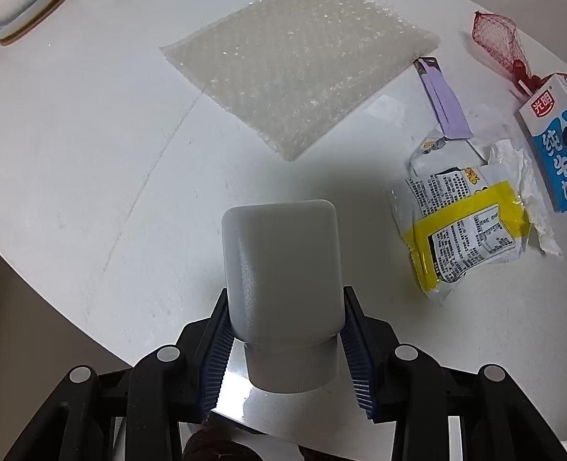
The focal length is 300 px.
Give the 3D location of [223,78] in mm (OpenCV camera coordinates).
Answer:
(-51, -128, 232)

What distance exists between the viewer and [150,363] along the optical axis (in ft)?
0.232

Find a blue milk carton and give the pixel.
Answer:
[560,144]

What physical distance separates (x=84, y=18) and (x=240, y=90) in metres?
0.315

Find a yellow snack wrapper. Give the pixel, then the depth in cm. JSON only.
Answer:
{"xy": [462, 232], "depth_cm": 18.3}

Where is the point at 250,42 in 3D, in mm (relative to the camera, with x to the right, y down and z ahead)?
(-31, -175, 245)

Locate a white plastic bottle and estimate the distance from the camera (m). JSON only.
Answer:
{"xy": [284, 277], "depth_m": 0.097}

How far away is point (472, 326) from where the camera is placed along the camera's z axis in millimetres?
179

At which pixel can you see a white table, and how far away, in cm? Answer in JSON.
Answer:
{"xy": [66, 158], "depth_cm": 21.8}

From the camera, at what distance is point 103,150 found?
218 millimetres

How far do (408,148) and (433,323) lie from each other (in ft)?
0.425

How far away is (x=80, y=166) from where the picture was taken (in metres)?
0.215

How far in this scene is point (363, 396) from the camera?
0.245 ft

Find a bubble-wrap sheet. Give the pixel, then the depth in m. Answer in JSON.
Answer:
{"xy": [299, 64], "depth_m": 0.235}

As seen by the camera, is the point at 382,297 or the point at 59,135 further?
the point at 59,135

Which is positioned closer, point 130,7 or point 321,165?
point 321,165

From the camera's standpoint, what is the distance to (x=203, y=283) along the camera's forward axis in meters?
0.190

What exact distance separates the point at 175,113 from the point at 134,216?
89mm

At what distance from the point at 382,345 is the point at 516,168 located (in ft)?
0.660

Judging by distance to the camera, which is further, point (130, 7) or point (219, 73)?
point (130, 7)

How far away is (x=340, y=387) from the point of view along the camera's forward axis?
173 millimetres

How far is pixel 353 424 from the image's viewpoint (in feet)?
0.543
